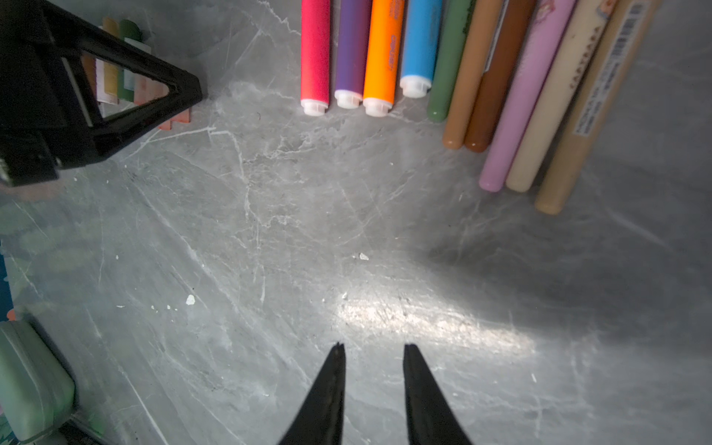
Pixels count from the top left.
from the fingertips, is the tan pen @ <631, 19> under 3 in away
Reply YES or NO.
NO
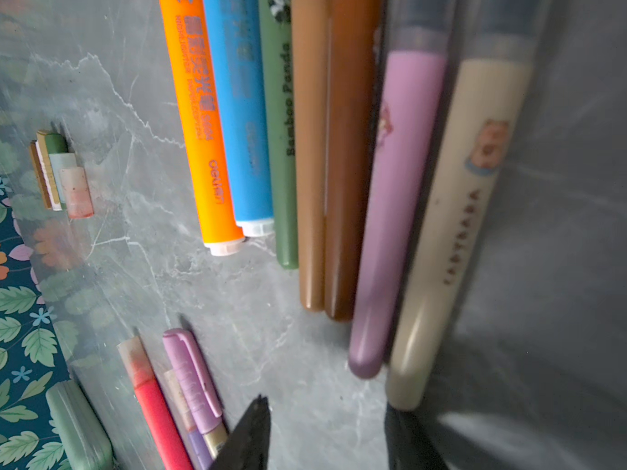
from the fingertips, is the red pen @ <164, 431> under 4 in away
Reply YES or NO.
NO
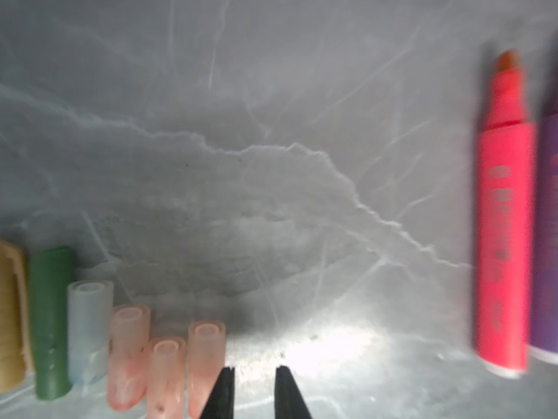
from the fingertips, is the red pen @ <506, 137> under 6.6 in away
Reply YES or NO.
YES
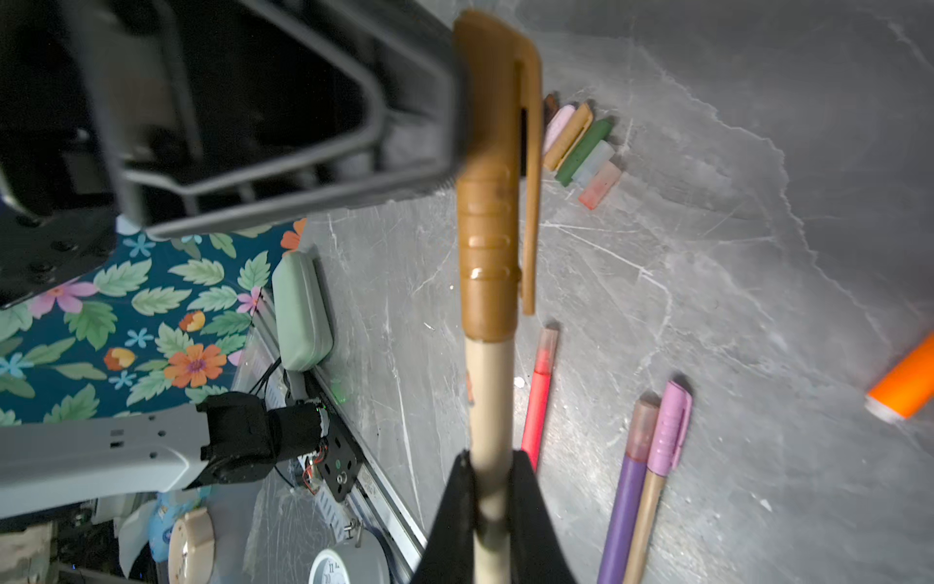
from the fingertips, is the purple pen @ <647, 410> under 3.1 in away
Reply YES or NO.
NO
